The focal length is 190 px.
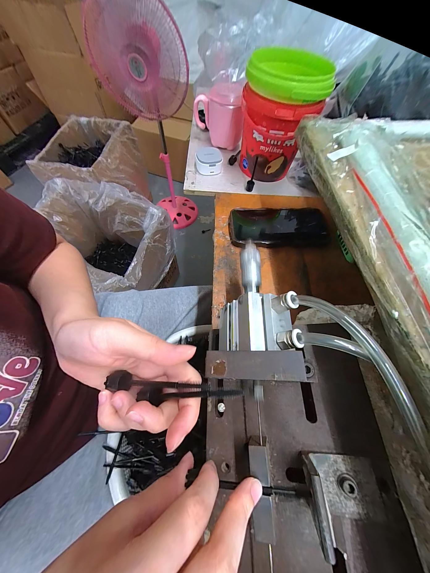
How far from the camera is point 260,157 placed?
0.349 metres

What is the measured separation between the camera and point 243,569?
0.458 feet

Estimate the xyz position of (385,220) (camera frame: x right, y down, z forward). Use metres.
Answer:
(0.133, -0.051, 0.146)

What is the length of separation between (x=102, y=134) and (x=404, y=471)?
4.980 ft

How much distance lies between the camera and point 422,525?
13.6 centimetres

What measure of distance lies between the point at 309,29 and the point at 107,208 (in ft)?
2.228

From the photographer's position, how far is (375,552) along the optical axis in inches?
5.03

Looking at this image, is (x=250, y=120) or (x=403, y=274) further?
(x=250, y=120)

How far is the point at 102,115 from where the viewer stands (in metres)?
1.215

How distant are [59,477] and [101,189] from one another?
76.3 centimetres

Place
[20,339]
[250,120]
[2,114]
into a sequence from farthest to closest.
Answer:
[2,114], [250,120], [20,339]

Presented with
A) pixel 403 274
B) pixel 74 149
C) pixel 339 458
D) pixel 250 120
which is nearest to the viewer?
pixel 403 274

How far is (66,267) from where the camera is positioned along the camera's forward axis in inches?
9.17

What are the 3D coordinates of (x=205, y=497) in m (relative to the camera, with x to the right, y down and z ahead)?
(-0.006, 0.125, 0.111)

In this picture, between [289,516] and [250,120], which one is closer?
[289,516]

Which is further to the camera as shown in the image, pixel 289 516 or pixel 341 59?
pixel 341 59

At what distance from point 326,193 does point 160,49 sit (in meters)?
0.908

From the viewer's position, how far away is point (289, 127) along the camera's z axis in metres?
0.299

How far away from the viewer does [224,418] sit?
0.184m

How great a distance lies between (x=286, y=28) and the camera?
42.4 cm

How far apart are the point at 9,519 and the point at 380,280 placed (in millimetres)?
506

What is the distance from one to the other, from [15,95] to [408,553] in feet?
8.812

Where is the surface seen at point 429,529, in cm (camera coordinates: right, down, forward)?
(15.5, 17.6, 13.5)
